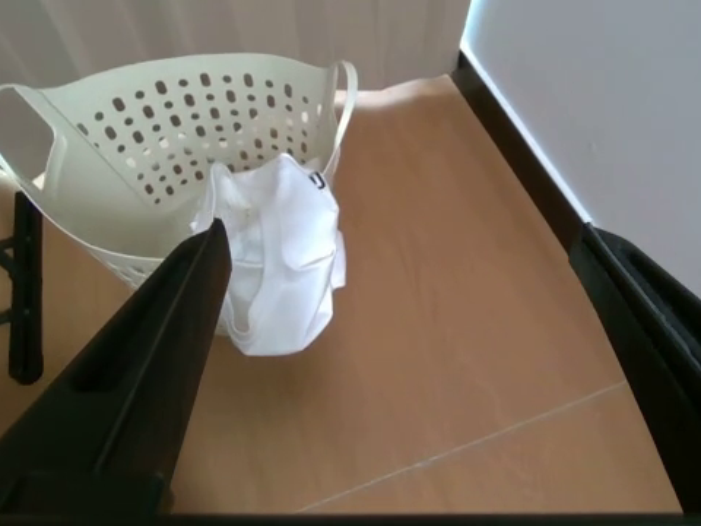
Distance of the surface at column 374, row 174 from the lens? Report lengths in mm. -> 1034
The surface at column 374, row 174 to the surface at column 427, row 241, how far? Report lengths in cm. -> 19.9
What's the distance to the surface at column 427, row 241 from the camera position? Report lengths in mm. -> 948
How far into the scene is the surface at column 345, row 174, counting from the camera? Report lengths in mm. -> 1031
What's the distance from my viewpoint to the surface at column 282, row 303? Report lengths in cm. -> 55.7
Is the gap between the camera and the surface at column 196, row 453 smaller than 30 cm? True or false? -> False.
